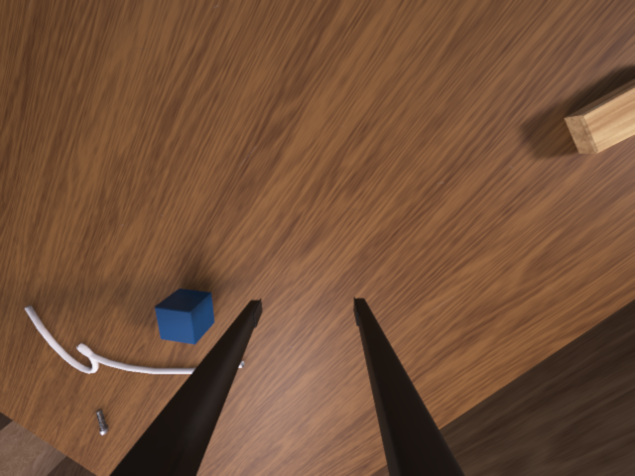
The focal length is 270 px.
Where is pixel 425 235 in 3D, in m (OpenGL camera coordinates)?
(0.068, 0.002, -0.168)

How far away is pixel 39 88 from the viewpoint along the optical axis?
182mm

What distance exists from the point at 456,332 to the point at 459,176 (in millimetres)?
107

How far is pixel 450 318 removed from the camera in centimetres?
18.2

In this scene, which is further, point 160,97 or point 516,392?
point 516,392

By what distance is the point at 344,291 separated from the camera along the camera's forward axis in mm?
190

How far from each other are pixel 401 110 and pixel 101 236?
0.237m

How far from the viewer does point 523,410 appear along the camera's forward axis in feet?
1.482

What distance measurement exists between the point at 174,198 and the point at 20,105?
126 mm

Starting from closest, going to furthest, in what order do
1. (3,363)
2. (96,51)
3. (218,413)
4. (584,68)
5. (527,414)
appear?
(218,413) → (584,68) → (96,51) → (3,363) → (527,414)

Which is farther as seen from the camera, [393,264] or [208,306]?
[208,306]

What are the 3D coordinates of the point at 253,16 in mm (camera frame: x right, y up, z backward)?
(-35, 122, -147)

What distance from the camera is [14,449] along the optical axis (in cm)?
132.7

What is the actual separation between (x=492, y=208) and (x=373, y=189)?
7.0cm

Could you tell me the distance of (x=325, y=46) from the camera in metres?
0.146

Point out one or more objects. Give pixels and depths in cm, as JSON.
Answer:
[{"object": "block", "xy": [185, 315], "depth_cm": 18.5}, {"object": "bolt", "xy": [101, 421], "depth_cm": 27.9}]

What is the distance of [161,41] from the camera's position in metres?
0.159

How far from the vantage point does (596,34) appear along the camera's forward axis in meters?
0.126
